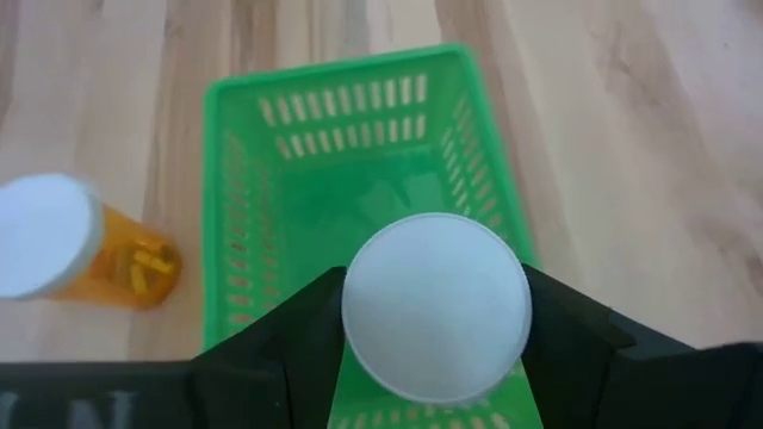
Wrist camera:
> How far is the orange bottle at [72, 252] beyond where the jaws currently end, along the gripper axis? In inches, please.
0.6 in or so.
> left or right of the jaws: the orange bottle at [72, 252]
For the orange bottle at [72, 252], it's left.
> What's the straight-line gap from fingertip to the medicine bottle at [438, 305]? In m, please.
Something like 0.024 m.
